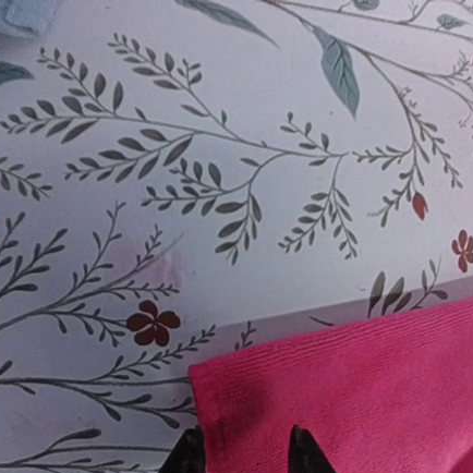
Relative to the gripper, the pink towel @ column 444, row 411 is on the right.
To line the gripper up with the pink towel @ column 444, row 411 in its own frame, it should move 7.9 centimetres to the right and 2.3 centimetres down.
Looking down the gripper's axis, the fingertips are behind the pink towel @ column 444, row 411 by 2.5 centimetres.
